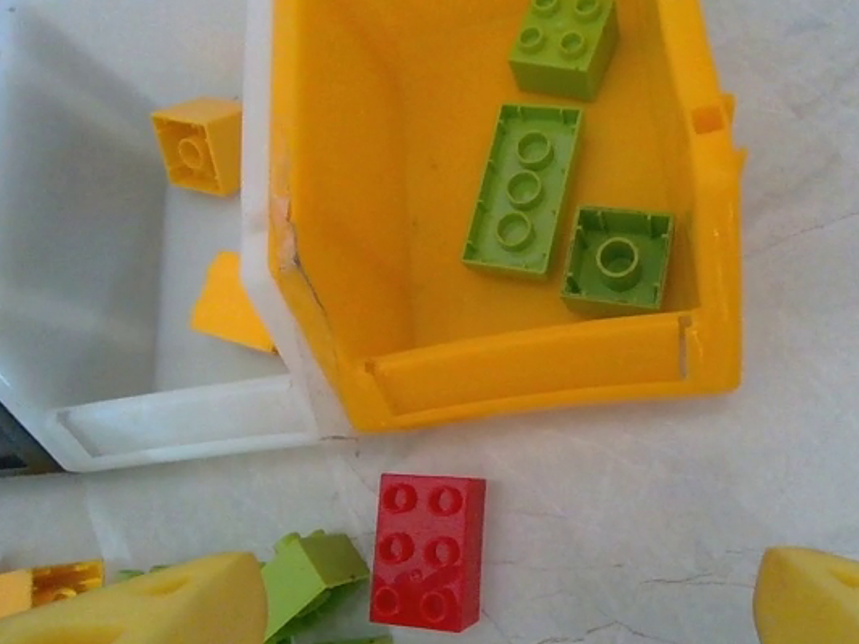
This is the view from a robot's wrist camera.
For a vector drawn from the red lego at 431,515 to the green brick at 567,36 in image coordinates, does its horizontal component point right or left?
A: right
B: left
A
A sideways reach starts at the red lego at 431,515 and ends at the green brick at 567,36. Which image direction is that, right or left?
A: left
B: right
B
